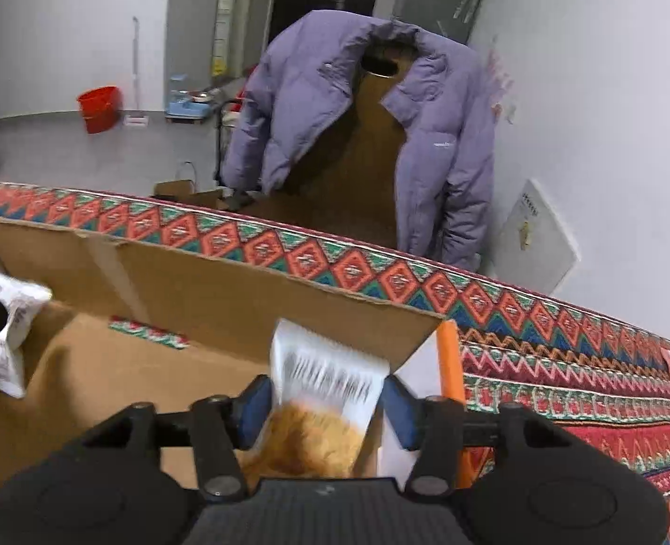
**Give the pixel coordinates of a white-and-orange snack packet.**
column 323, row 408

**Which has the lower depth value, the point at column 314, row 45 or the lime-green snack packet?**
Not in frame

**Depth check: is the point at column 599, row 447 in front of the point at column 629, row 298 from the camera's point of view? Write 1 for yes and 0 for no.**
1

